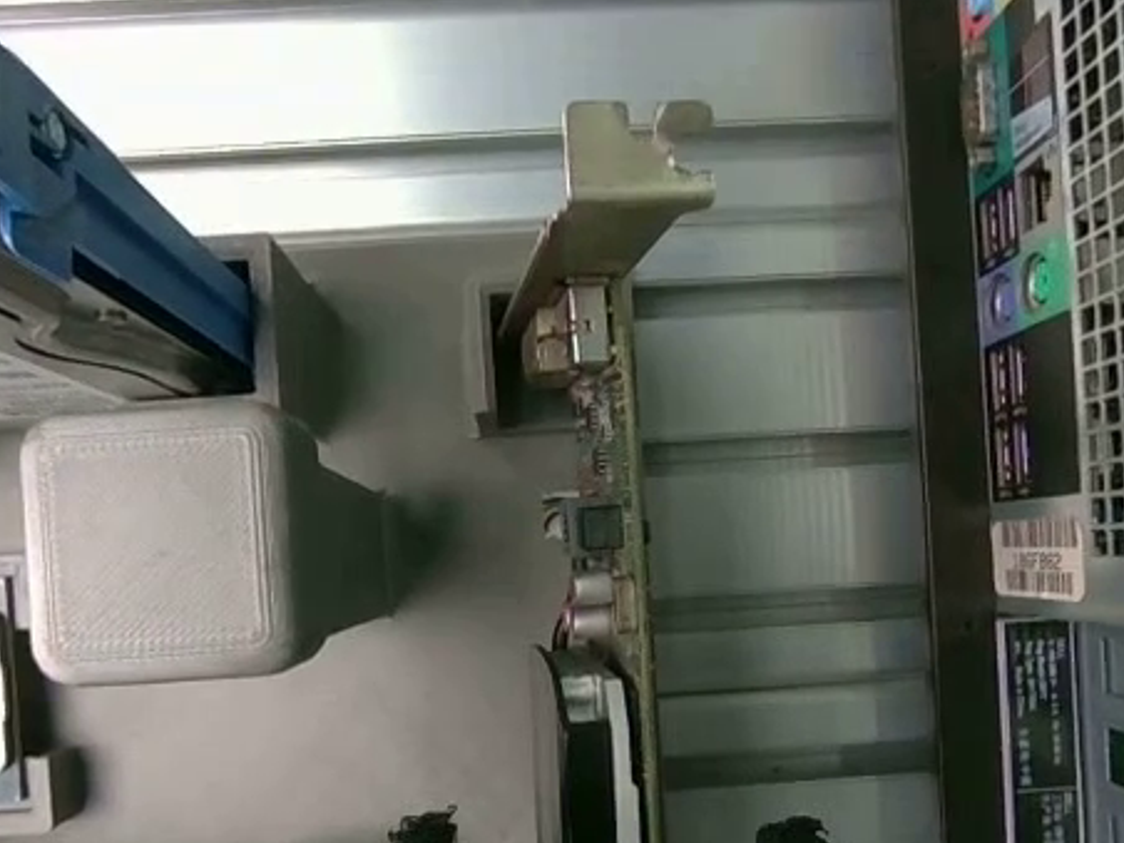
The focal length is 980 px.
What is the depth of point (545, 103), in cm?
24.7
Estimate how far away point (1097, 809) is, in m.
0.23
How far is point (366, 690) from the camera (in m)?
0.24
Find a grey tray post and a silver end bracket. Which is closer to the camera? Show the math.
Grey tray post: at (170, 543), depth ≈ 9.9 cm
Silver end bracket: at (617, 192), depth ≈ 12.1 cm
Depths: 9.9 < 12.1
Closer to the camera: grey tray post
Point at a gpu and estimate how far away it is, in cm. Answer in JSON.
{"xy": [603, 670], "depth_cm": 17.0}
